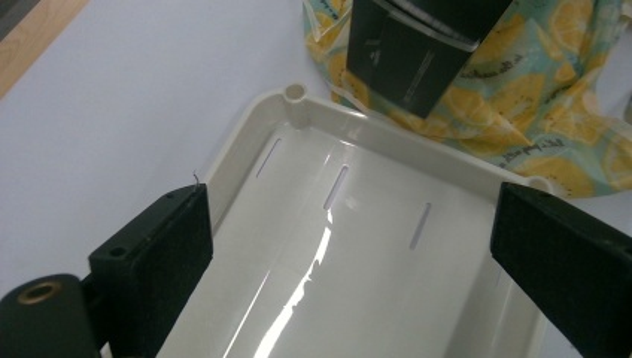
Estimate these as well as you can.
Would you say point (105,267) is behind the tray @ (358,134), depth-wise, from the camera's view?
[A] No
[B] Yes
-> A
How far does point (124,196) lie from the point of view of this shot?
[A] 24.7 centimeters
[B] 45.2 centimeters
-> A
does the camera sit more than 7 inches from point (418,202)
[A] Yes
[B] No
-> A
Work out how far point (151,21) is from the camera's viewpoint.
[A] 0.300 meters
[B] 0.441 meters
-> A
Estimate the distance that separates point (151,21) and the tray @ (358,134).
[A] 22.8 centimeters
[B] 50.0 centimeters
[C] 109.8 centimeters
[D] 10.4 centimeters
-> A
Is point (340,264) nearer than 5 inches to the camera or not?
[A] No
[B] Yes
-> A
